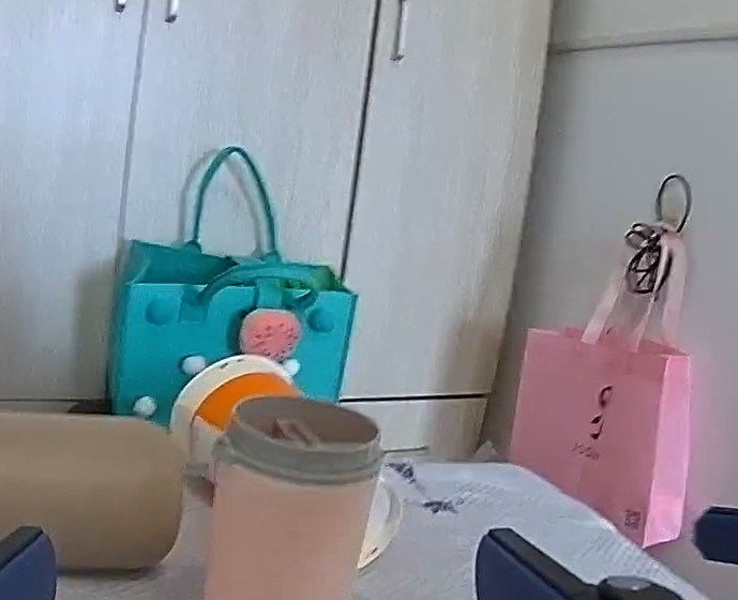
(1) So how far away from us is the spot at x=72, y=490 in this picture? (in metres)
Solution: approximately 0.330 m
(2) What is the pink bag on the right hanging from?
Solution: A hook on the wall
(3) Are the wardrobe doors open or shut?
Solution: The wardrobe doors are shut.
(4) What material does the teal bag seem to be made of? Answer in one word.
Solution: Felt
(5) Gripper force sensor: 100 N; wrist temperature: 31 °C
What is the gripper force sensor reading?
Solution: The gripper force sensor reads 100 N.
